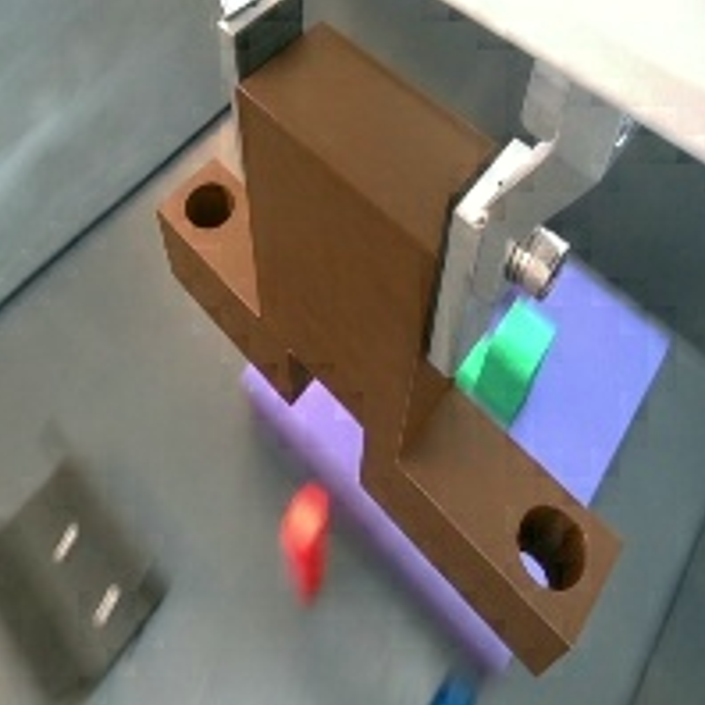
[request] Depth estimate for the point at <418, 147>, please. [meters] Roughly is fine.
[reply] 0.13 m, roughly.
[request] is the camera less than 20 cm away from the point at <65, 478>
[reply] Nope
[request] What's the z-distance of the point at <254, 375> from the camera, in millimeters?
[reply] It's roughly 403 mm from the lens.
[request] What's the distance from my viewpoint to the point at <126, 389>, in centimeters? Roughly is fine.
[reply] It's roughly 45 cm from the lens.
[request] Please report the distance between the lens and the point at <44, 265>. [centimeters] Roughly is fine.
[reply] 50 cm or so.
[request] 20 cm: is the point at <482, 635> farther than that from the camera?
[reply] Yep
